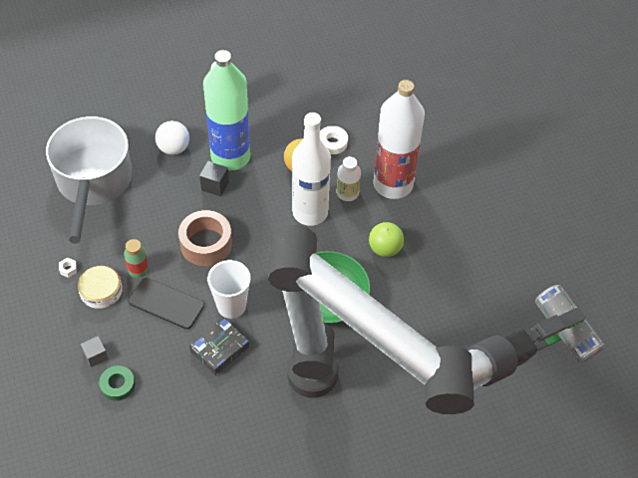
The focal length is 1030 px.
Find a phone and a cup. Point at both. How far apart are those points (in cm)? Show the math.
Phone: pixel (166, 303), depth ≈ 206.0 cm
Cup: pixel (229, 284), depth ≈ 205.5 cm
Gap in the image plane ≈ 13.2 cm
Depth gap = 206.0 - 205.5 = 0.5 cm
Distance = √(gap in the image plane² + depth gap²) = √(13.2² + 0.5²) = 13.2 cm
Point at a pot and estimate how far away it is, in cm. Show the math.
Location: (89, 158)
Opposite edges: (57, 186), (131, 166)
Span in the image = √((131 - 57)² + (186 - 166)²) = 77 px
Physical span ≈ 15.8 cm
Distance = focal length × physical span / span in the image = 1030 × 15.8 / 77 = 211.4 cm
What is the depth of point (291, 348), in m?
2.018
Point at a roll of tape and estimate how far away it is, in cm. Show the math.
Location: (114, 374)
Opposite edges: (117, 365), (117, 400)
Span in the image = 400 - 365 = 35 px
Physical span ≈ 6.9 cm
Distance = focal length × physical span / span in the image = 1030 × 6.9 / 35 = 203.1 cm
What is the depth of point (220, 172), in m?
2.192
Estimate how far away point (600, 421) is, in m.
1.943
